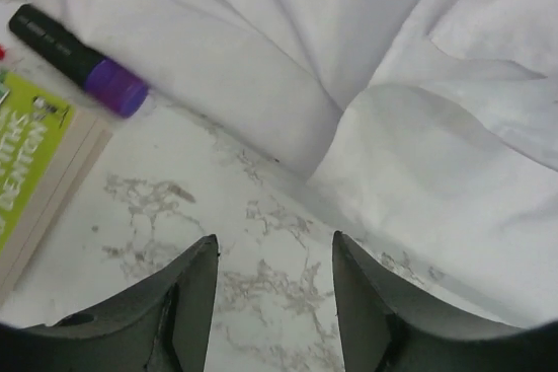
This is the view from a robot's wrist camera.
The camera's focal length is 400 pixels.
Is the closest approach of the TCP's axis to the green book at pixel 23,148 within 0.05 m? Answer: no
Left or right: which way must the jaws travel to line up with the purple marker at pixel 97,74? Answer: left
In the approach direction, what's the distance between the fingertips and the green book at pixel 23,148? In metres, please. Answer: 0.07
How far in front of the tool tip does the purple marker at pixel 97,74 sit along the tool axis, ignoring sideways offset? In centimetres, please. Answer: 14
